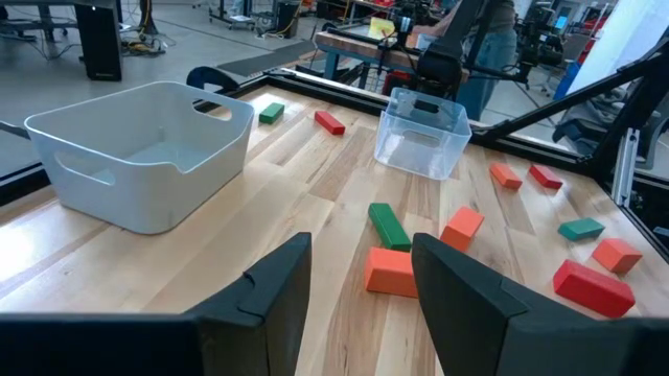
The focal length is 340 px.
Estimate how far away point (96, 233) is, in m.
0.303
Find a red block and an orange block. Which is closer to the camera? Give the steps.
Red block: at (581, 285), depth: about 34.5 cm
Orange block: at (389, 271), depth: about 29.9 cm
Depths: 29.9 < 34.5
Closer to the camera: orange block
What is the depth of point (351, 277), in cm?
32.2
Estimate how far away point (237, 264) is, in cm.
30.7
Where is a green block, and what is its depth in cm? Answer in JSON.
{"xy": [393, 236], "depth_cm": 36.4}
